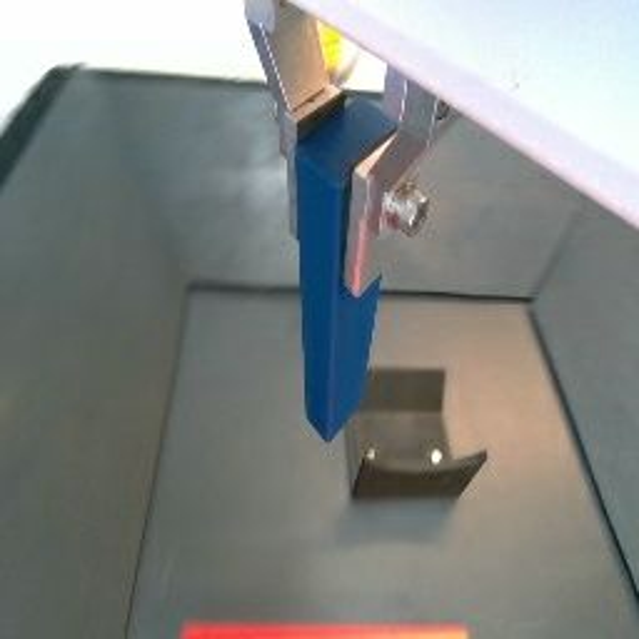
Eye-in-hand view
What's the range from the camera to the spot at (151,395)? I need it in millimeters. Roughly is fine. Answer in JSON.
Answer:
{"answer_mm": 428}
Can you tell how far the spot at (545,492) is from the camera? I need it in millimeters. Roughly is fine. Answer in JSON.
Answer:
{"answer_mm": 438}
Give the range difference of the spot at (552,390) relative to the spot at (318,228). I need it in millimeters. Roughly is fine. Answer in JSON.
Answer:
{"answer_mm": 371}
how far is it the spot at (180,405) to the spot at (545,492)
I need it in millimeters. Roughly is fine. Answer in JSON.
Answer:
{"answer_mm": 422}
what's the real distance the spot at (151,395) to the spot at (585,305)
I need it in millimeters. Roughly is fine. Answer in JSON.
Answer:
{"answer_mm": 552}
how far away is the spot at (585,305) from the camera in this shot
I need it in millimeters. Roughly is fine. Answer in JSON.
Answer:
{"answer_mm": 513}
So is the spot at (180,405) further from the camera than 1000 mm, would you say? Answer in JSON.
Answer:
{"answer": false}
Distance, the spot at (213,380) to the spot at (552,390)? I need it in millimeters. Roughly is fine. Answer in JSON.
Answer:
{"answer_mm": 437}
